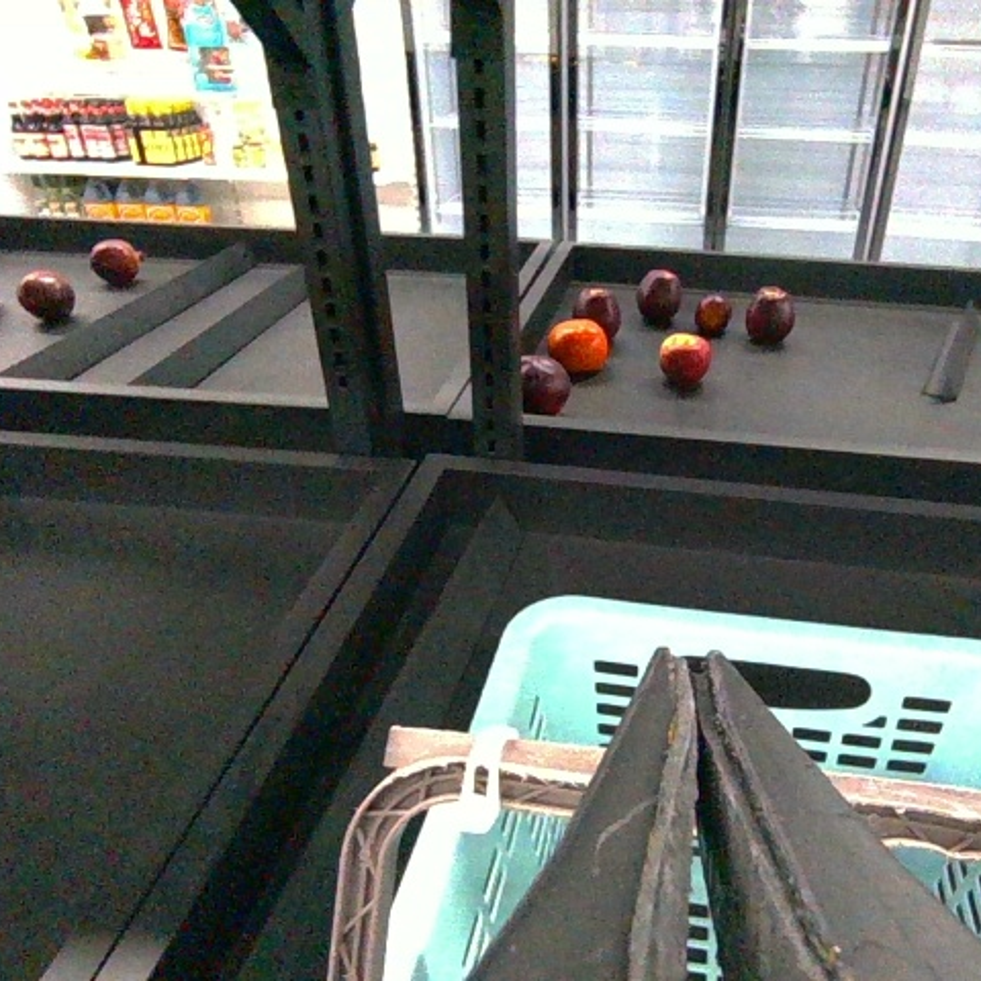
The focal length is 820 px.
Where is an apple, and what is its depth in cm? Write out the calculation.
Location: (683, 352)
Opposite edges: (685, 334), (685, 389)
Apparent size = 389 − 334 = 55 px
True size ≈ 8.2 cm
Distance from the camera = focal length × true size / apparent size = 820 × 8.2 / 55 = 122.3 cm
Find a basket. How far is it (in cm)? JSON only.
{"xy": [965, 714], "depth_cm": 42.4}
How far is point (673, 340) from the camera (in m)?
1.216
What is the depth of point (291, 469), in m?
0.852
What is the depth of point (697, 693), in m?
0.088
